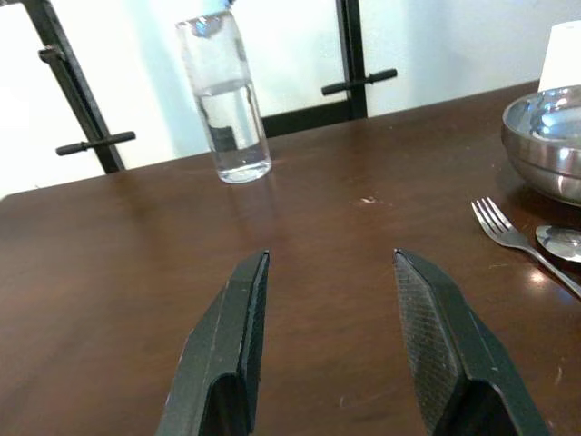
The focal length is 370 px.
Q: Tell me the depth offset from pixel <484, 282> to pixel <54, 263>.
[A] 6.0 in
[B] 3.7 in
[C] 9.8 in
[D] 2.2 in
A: A
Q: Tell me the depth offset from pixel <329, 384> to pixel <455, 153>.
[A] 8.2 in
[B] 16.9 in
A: A
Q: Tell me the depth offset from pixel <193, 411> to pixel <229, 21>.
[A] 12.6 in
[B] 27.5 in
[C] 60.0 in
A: A
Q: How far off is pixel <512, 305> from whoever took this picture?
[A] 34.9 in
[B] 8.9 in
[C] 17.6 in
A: B
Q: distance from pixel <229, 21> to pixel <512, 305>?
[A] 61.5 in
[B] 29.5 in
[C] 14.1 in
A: C
